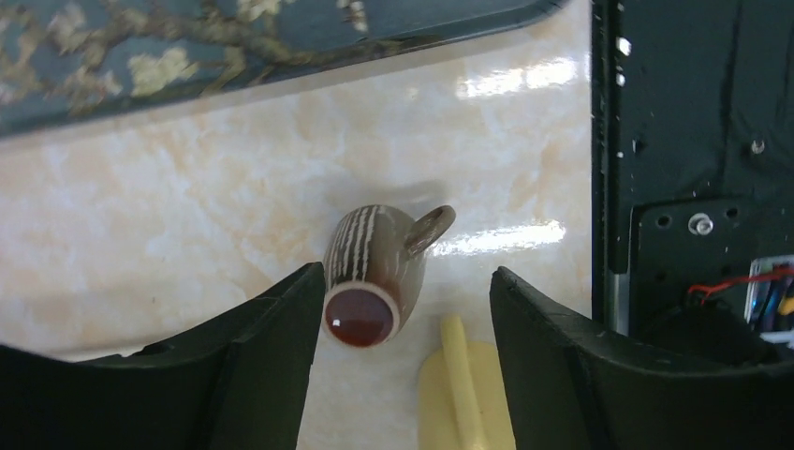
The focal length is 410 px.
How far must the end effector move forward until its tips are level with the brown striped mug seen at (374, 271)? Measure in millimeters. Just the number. 31
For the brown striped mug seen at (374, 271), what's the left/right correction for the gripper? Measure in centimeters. left by 1.5
